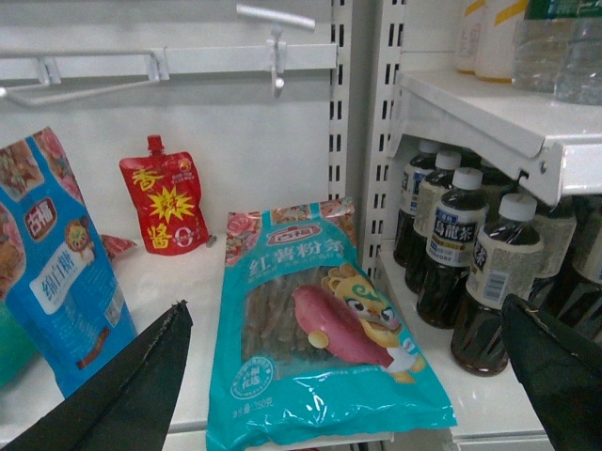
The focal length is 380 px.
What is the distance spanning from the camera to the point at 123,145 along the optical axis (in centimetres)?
53.3

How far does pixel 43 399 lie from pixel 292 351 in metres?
0.242

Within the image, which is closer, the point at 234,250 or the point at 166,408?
the point at 166,408

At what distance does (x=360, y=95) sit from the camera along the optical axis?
0.564 meters

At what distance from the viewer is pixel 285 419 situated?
298 mm

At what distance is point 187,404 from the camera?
1.117 feet

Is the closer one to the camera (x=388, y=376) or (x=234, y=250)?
(x=388, y=376)

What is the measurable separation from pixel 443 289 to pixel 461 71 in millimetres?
285

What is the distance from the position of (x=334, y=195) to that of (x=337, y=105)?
144 mm

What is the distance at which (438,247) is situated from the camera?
446 millimetres

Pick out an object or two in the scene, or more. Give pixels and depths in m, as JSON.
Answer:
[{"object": "teal noodle bag", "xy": [319, 339], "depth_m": 0.349}]

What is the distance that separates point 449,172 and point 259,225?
28.5 centimetres

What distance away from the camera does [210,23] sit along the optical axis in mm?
468

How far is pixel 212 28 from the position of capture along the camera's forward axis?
0.470 metres

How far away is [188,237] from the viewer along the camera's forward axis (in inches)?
22.15

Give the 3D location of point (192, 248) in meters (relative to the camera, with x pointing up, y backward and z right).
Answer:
(-0.020, -0.575, -0.176)

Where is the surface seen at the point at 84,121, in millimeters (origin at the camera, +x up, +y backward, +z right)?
(157, -512, -306)

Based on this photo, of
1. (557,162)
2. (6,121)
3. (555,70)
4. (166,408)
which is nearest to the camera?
(166,408)
